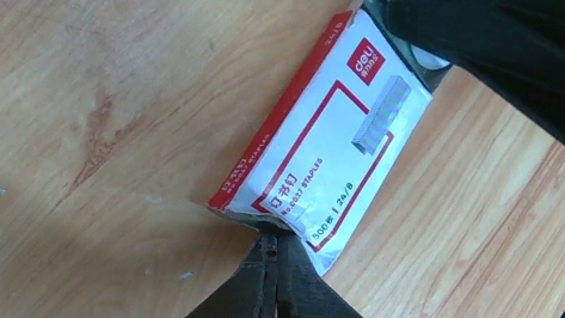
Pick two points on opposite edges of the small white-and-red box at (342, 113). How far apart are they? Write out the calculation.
Real size ≈ 4.1 cm
Edge pixels: (292, 79), (400, 152)
Size in pixels = √((400 − 292)² + (152 − 79)²) = 130 px
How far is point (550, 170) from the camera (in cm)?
21.3
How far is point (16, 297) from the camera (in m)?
0.12
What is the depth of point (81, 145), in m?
0.12
